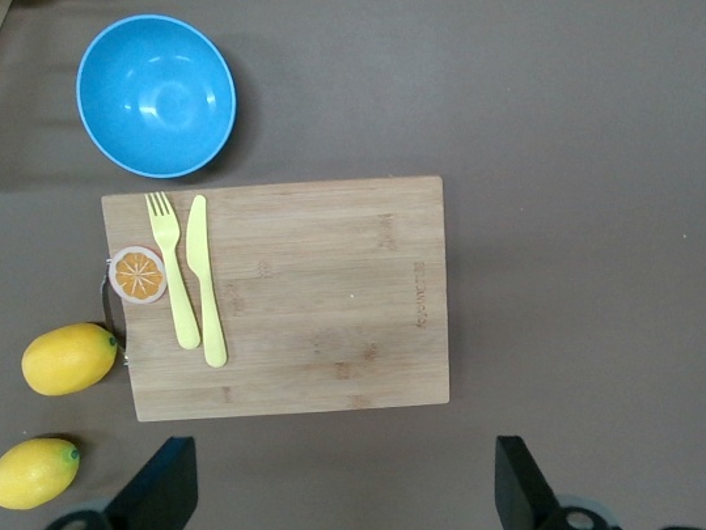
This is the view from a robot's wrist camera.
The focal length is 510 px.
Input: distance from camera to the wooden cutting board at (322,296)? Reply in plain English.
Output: The depth is 513 mm.
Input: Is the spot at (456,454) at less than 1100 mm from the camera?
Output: Yes
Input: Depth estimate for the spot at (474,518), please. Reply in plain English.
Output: Approximately 572 mm.
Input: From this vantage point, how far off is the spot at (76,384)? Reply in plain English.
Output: Depth: 495 mm.
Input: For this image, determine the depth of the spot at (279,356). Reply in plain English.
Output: It's roughly 527 mm from the lens.
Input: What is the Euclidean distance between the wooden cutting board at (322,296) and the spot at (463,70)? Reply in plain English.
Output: I get 259 mm.
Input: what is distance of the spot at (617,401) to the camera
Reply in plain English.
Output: About 541 mm from the camera.
